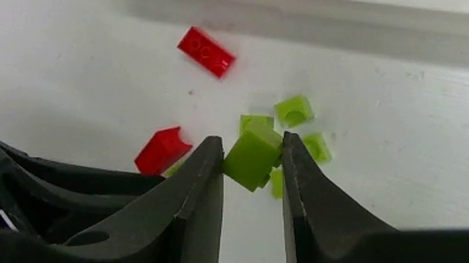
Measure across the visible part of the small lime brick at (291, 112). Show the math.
Real size: about 1.7 cm
Endpoints: (279, 117), (309, 105)
Apparent size = sqrt((309 - 279)^2 + (117 - 105)^2) = 32 px
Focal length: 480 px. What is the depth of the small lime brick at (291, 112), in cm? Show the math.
Depth = focal length * real size / apparent size = 480 * 1.7 / 32 = 25.5 cm
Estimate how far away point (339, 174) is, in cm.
25.7
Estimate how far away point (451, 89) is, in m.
0.244
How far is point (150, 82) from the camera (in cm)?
30.6
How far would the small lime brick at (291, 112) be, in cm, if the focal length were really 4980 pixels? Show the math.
Depth = focal length * real size / apparent size = 4980 * 1.7 / 32 = 264.6 cm
